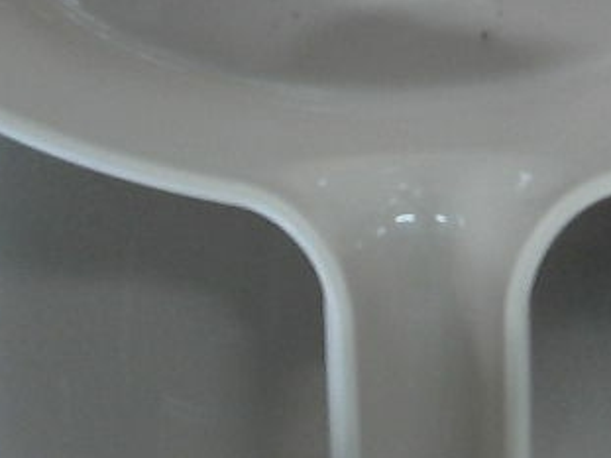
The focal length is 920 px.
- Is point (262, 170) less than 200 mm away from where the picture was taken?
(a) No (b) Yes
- (b) Yes
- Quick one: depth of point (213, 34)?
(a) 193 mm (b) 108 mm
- (a) 193 mm
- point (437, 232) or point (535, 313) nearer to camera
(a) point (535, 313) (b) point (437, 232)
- (b) point (437, 232)
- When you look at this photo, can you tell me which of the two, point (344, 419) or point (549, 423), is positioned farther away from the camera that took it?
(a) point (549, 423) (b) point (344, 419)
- (a) point (549, 423)
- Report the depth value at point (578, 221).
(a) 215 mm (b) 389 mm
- (a) 215 mm
